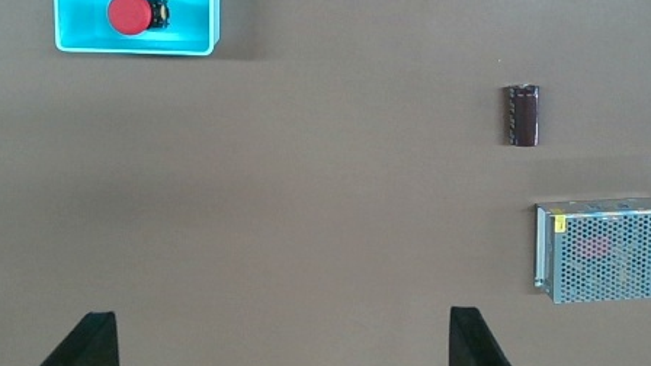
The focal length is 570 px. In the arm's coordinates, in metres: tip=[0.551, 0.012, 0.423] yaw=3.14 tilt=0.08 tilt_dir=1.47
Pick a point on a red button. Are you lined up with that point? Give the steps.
Red button: pixel (130, 9)
Going straight down, the gripper lands at: (316, 100)
Error right in the picture ≈ -0.162 m
Error up in the picture ≈ 0.098 m
Picture right, in the arm's axes = (cos(yaw), sin(yaw)) = (cos(3.14), sin(3.14)) = (-1.000, 0.002)
Picture up, in the arm's axes = (-sin(yaw), cos(yaw)) = (-0.002, -1.000)
Move = error right × picture right + error up × picture up = -0.162 × (-1.000, 0.002) + 0.098 × (-0.002, -1.000) = (0.162, -0.098) m
New position = tip + move = (0.551, 0.012) + (0.162, -0.098) = (0.713, -0.086) m
Length of the move = √(0.162² + (-0.098)²) = 0.189 m
Lined up (within 0.02 m)? 0.189 ≥ 0.02, so no
